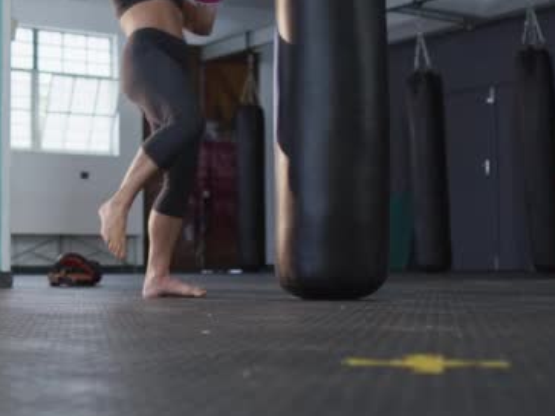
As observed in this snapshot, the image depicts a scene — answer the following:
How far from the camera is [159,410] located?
75 cm

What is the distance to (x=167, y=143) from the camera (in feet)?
9.39

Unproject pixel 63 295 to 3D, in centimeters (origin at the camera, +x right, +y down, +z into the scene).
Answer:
(-77, 32, 323)

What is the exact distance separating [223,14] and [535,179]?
20.2 ft

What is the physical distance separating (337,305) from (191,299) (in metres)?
0.68

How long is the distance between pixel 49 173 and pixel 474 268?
5361mm

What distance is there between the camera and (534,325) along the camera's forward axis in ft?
5.54

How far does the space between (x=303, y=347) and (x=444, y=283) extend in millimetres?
3852

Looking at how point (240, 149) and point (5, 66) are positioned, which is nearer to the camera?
point (5, 66)

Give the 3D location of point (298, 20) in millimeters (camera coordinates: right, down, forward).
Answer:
(60, -530, 2581)

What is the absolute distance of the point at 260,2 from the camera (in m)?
11.7

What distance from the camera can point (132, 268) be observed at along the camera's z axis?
435 inches

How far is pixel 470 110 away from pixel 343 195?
8.89 metres

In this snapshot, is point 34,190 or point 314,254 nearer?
point 314,254

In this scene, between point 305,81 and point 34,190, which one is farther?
point 34,190

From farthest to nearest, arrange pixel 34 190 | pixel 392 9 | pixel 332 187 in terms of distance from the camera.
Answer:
pixel 34 190 → pixel 392 9 → pixel 332 187

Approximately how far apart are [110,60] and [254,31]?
2.06m

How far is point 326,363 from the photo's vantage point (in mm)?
1072

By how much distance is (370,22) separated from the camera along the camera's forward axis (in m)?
2.57

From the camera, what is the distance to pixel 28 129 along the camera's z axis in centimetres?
1143

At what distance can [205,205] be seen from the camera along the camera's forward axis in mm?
12622

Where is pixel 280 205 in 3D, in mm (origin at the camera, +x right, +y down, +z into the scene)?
(8, -6, 2602)

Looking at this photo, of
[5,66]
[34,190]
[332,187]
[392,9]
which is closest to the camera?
[332,187]
